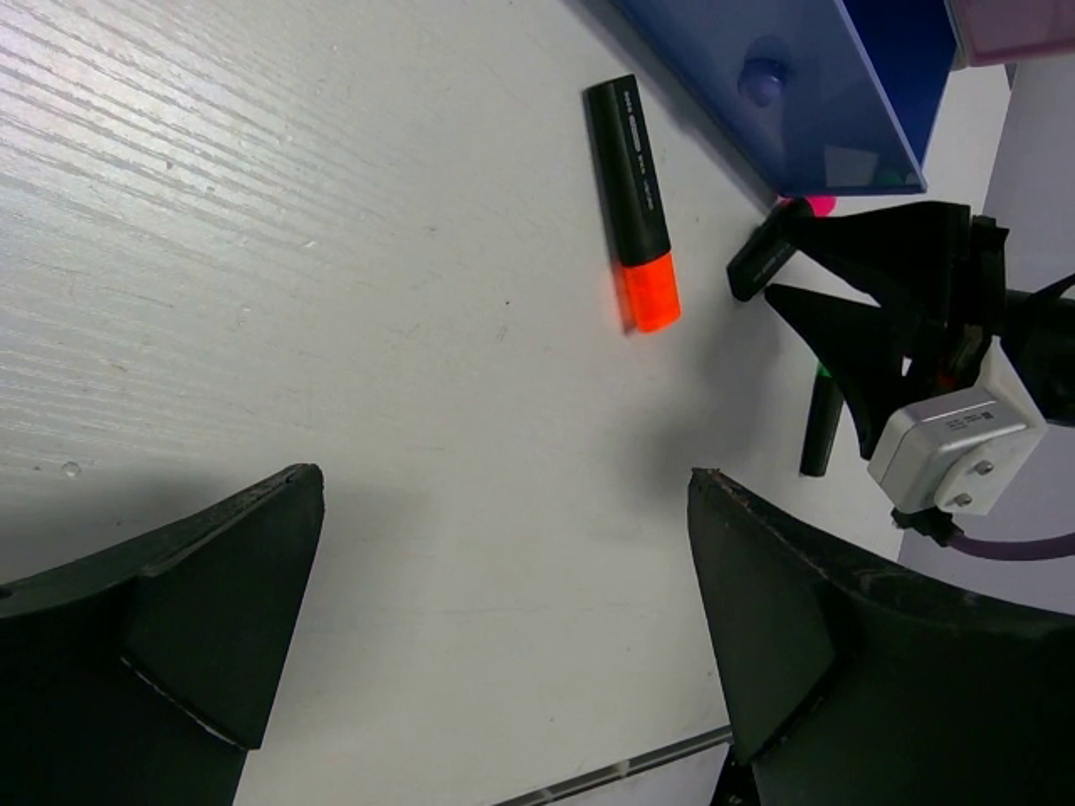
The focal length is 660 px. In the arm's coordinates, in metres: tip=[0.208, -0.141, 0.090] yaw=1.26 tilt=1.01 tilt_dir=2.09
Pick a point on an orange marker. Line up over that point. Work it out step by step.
Orange marker: at (625, 158)
Going straight down, the gripper lands at: (319, 426)
Gap right in the image ≈ 0.131 m
Gap up in the image ≈ 0.090 m
Image right, in the arm's axes = (cos(yaw), sin(yaw)) = (cos(1.26), sin(1.26)) = (0.306, 0.952)
Image up, in the arm's axes = (-sin(yaw), cos(yaw)) = (-0.952, 0.306)
Move = gap right × image right + gap up × image up = 0.131 × (0.306, 0.952) + 0.090 × (-0.952, 0.306) = (-0.046, 0.152) m
Target = tip + move = (0.208, -0.141) + (-0.046, 0.152) = (0.162, 0.011) m
Distance to move = √((-0.046)² + 0.152²) = 0.159 m
Already lined up (within 0.02 m)? 0.159 ≥ 0.02, so no
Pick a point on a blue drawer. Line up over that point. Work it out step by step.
Blue drawer: at (823, 88)
Going straight down, the gripper lands at: (319, 426)
Gap right in the image ≈ 0.202 m
Gap up in the image ≈ 0.122 m
Image right, in the arm's axes = (cos(yaw), sin(yaw)) = (cos(1.26), sin(1.26)) = (0.306, 0.952)
Image up, in the arm's axes = (-sin(yaw), cos(yaw)) = (-0.952, 0.306)
Move = gap right × image right + gap up × image up = 0.202 × (0.306, 0.952) + 0.122 × (-0.952, 0.306) = (-0.054, 0.230) m
Target = tip + move = (0.208, -0.141) + (-0.054, 0.230) = (0.154, 0.089) m
Distance to move = √((-0.054)² + 0.230²) = 0.236 m
Already lined up (within 0.02 m)? 0.236 ≥ 0.02, so no
